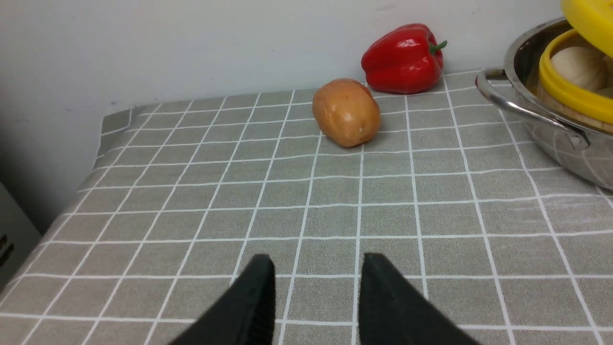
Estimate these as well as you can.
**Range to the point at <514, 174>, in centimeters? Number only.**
37.2

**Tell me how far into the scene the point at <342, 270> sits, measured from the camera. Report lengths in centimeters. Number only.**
31.8

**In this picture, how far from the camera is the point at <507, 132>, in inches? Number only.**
16.5

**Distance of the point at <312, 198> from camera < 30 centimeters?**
no

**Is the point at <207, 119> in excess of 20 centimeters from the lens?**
yes

